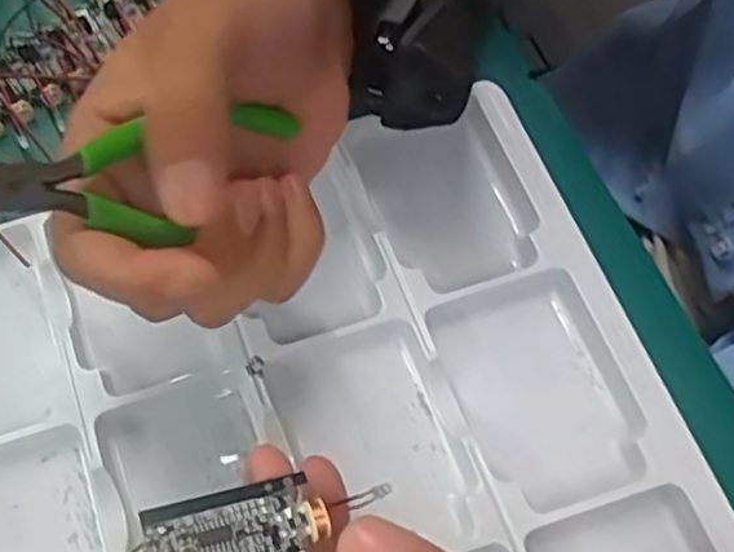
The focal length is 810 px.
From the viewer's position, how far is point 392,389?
323mm

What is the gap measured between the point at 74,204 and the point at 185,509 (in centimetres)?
9.1

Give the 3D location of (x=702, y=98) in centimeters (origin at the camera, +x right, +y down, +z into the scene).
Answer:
(14.8, -8.0, 39.6)

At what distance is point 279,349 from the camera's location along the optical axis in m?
0.313

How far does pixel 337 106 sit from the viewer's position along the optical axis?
0.293 meters

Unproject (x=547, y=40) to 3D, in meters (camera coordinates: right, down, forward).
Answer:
(0.173, -0.232, 0.842)

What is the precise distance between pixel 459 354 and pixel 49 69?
230 mm

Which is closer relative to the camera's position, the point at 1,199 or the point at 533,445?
the point at 1,199

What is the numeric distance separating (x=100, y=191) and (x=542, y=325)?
0.190 meters

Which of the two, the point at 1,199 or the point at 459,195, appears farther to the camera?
the point at 459,195

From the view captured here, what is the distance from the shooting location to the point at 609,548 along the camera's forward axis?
0.313m

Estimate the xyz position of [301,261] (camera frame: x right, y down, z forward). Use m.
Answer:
(-0.022, -0.005, 0.261)

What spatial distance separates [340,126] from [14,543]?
7.70 inches

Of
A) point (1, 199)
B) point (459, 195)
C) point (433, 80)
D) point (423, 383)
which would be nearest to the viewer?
point (1, 199)

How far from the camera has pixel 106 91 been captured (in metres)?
0.234

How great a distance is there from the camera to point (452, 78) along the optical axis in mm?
294

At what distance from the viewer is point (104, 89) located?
23.4cm

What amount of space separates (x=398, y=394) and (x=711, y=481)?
113 millimetres

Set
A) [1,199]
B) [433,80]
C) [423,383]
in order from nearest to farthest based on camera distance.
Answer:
[1,199] < [433,80] < [423,383]

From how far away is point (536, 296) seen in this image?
342mm

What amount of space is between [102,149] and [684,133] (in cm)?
29.0

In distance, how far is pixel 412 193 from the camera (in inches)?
14.31
